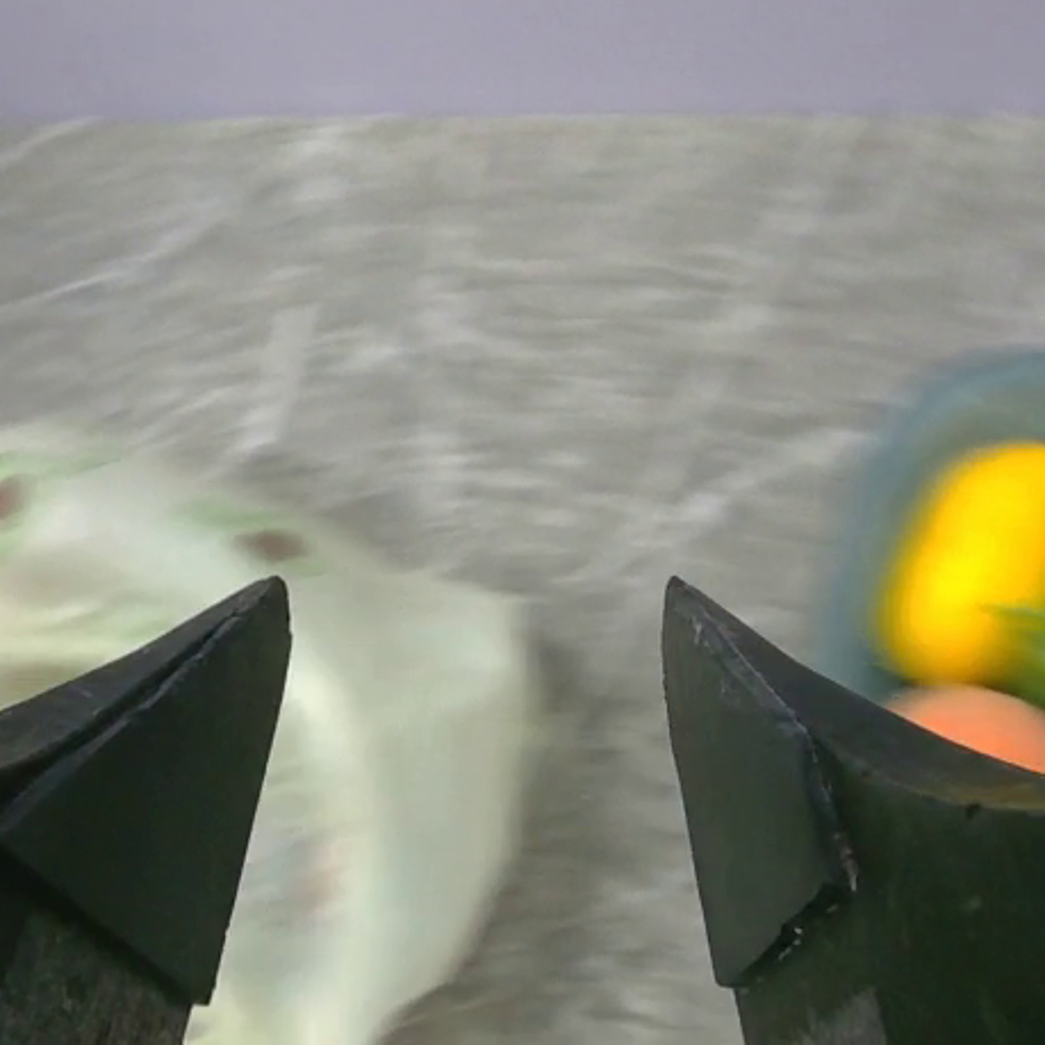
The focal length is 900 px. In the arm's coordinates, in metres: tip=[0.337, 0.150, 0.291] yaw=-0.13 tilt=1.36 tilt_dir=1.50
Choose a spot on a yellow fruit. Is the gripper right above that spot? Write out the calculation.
Yellow fruit: pixel (1014, 511)
Going straight down, the gripper lands at: (658, 821)
Offset right in the image ~ 0.156 m
Offset up in the image ~ 0.106 m
Image right, in the arm's axes = (cos(yaw), sin(yaw)) = (cos(-0.13), sin(-0.13)) = (0.992, -0.130)
Image up, in the arm's axes = (-sin(yaw), cos(yaw)) = (0.130, 0.992)
Move = offset right * image right + offset up * image up = 0.156 * (0.992, -0.130) + 0.106 * (0.130, 0.992) = (0.169, 0.085) m
New position = tip + move = (0.337, 0.150) + (0.169, 0.085) = (0.506, 0.235) m
Length of the move = sqrt(0.169**2 + 0.085**2) = 0.189 m
Lined up (within 0.02 m)? 0.189 >= 0.02, so no
